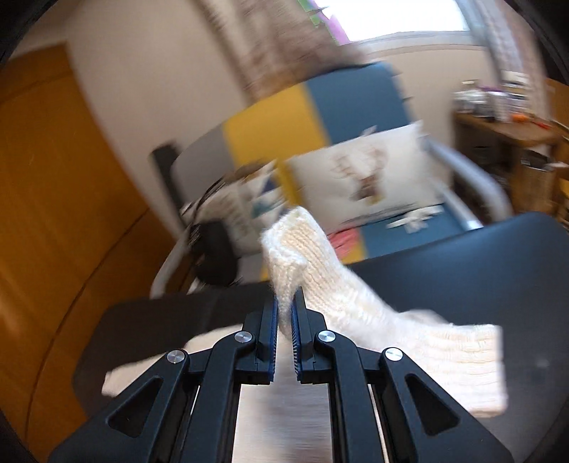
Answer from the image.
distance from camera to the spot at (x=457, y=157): 46.9 centimeters.
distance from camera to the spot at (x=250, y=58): 75.1 centimeters.
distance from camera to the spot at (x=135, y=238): 126.5 centimeters.
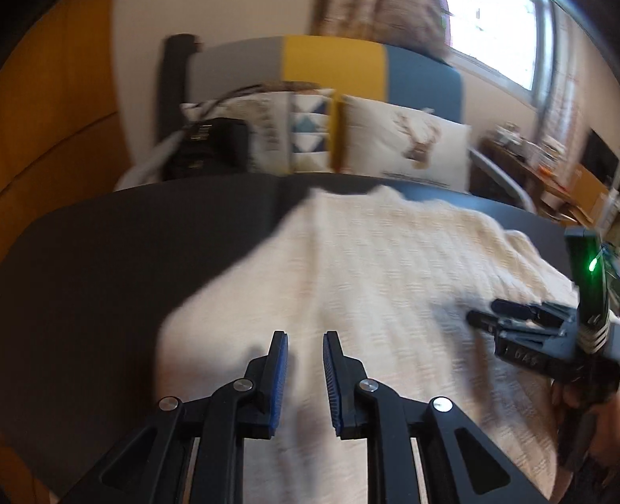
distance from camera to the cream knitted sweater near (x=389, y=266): 25.0 centimeters.
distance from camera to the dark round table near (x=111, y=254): 27.9 centimeters.
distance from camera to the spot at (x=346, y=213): 31.0 centimeters.
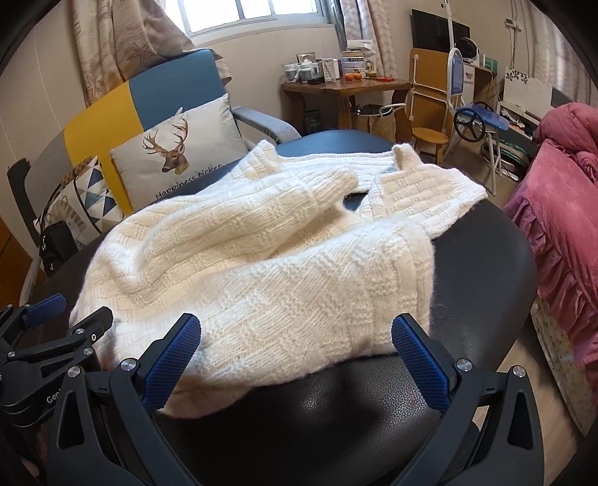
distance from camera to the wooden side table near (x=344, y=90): 74.9 centimeters.
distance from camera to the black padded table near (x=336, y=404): 14.9 centimeters.
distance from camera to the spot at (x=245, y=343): 14.2 centimeters.
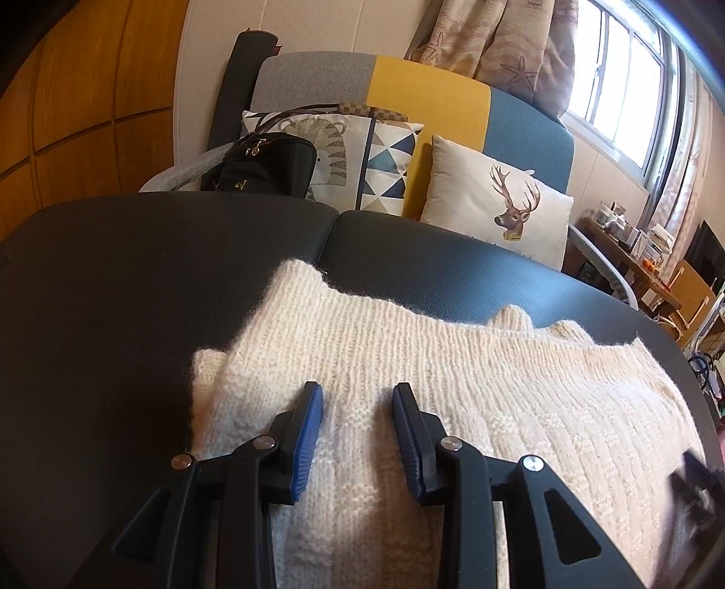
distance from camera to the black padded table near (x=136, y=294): 17.9 centimeters.
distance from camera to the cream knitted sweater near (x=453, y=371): 14.1 centimeters.
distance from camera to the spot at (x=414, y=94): 62.5 centimeters.
